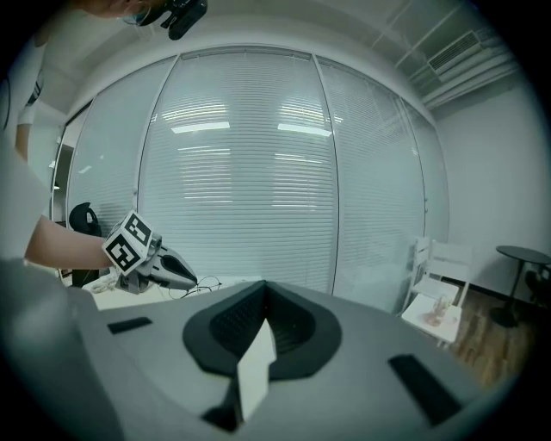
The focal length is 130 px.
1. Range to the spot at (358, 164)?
Its depth is about 67.7 cm.
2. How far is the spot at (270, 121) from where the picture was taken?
60.1 cm from the camera.
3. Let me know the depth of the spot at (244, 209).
It's roughly 60.5 cm from the lens.
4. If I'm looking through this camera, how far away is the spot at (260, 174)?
Close to 60.8 cm.
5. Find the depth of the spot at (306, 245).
It's roughly 65.7 cm from the lens.
